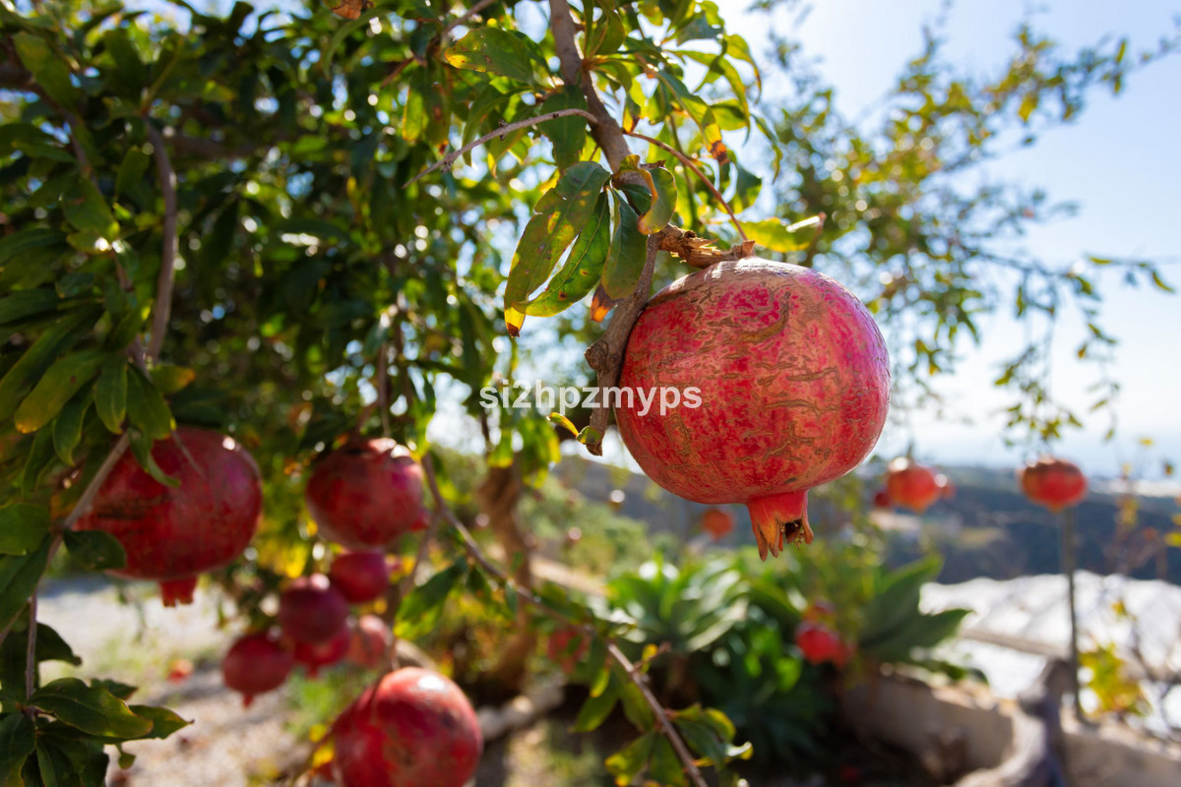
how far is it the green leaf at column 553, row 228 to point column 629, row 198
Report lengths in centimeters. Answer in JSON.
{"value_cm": 4.3}
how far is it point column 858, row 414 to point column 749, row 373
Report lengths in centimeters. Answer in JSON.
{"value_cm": 4.5}
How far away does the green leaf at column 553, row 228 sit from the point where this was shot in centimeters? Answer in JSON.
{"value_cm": 27.1}
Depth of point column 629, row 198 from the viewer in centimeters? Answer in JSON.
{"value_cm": 30.0}
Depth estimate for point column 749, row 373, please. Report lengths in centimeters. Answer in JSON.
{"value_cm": 27.9}
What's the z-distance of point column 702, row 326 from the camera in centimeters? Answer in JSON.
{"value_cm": 28.5}
